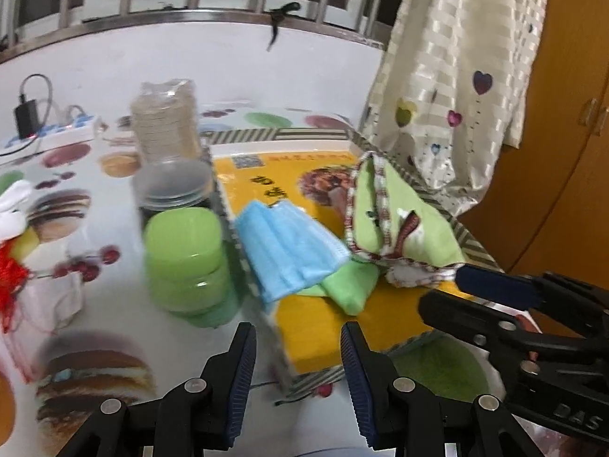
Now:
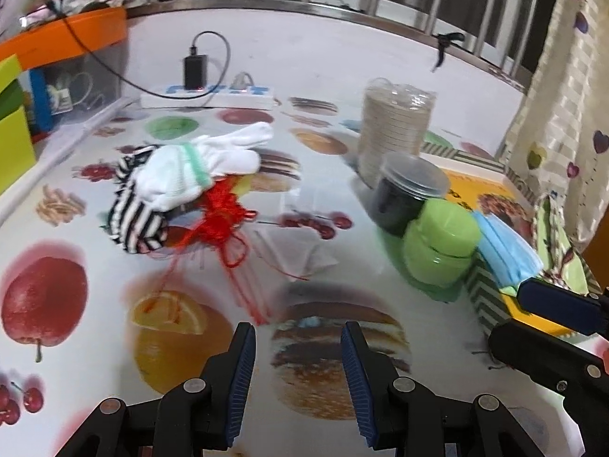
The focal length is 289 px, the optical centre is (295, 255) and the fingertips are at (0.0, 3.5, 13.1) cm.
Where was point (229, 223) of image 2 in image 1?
[8, 288]
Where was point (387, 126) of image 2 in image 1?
[145, 135]
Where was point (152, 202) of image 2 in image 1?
out of view
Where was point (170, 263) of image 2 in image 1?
out of view
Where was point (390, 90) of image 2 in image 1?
[146, 93]
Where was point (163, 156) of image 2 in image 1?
out of view
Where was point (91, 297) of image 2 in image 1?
out of view
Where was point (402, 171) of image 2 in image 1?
[146, 184]
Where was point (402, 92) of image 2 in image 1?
[155, 92]
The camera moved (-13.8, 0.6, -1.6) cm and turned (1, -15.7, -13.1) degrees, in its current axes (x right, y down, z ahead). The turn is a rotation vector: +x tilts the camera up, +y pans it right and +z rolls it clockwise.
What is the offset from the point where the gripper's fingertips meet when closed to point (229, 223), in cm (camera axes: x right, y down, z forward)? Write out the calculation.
Match in image 1: (8, 288)
Lens distortion: too large to triangulate
Depth by eye ≈ 21.6 cm
Right of the camera ≈ -5.1 cm
Down from the camera ≈ -2.5 cm
Offset = (right, down, depth) − fingertips = (-5.1, -2.5, 21.6) − (0.0, 3.5, 13.1) = (-5.1, -6.0, 8.5) cm
Between the fingers? no
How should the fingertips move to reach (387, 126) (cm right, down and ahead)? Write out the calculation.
Match in image 1: (145, 135)
Lens distortion: too large to triangulate
Depth by eye ≈ 26.2 cm
Right of the camera ≈ 9.3 cm
Down from the camera ≈ -13.1 cm
Offset = (right, down, depth) − fingertips = (9.3, -13.1, 26.2) − (0.0, 3.5, 13.1) = (9.3, -16.6, 13.1) cm
Between the fingers? no
